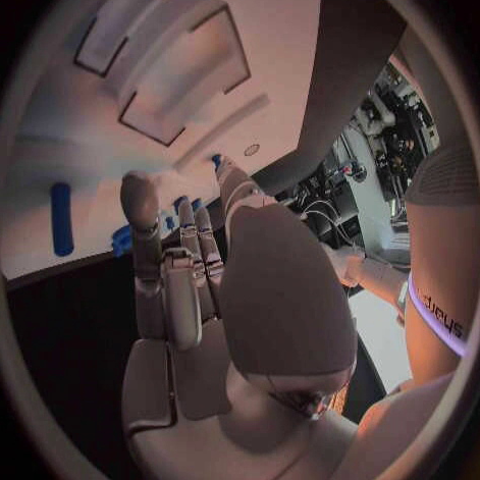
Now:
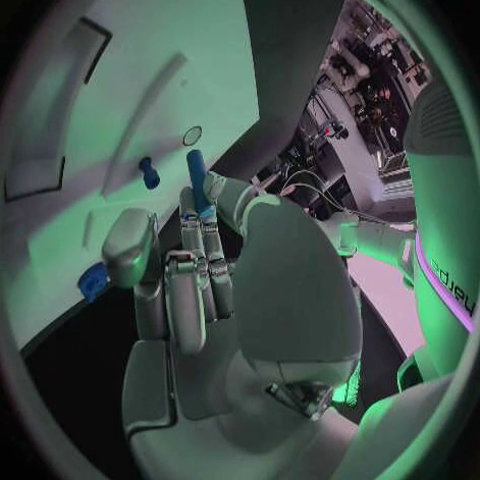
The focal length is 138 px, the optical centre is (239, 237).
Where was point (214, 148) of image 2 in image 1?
[257, 163]
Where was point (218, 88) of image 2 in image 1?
[277, 124]
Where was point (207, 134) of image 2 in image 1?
[258, 152]
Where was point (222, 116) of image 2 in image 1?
[272, 143]
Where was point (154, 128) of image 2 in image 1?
[232, 137]
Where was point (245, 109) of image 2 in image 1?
[287, 141]
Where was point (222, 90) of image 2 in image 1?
[279, 126]
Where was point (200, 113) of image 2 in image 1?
[260, 137]
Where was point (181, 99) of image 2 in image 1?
[255, 125]
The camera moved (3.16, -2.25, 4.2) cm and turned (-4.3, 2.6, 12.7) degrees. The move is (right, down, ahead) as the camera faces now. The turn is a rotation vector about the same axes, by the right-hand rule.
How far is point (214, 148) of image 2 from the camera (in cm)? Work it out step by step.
Match in image 1: (257, 163)
Lens distortion: too large to triangulate
Depth ≈ 17.2 cm
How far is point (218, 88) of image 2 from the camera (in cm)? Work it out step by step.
Match in image 1: (277, 124)
Lens distortion: too large to triangulate
Depth ≈ 9.2 cm
